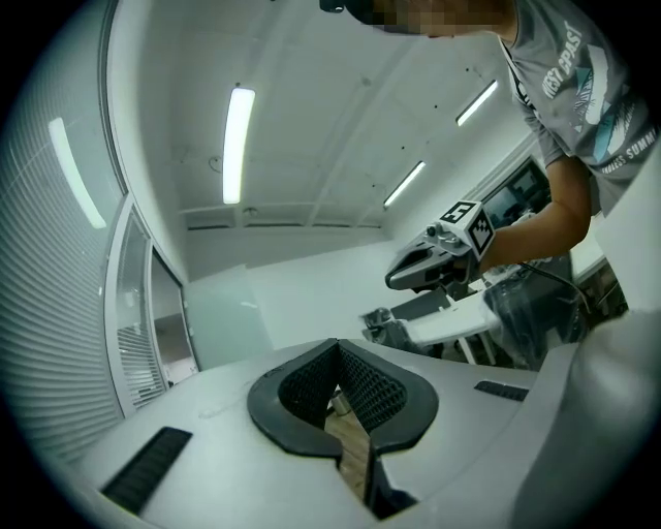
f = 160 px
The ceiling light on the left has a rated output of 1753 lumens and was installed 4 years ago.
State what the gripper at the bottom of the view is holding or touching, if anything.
The gripper doesn't appear to be holding anything.
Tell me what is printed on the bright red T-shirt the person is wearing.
The T-shirt is grey, not bright red, and it has pale lettering and a graphic on it.
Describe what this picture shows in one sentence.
A fisheye view from a gripper with dark jaws shows a white room with ceiling lights, where a person in a printed T-shirt holds a device with black-and-white square markers near some plastic-covered furniture.
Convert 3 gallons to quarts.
12 quarts
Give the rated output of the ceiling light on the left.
1753 lumens
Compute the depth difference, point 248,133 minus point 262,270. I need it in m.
-0.95 m.
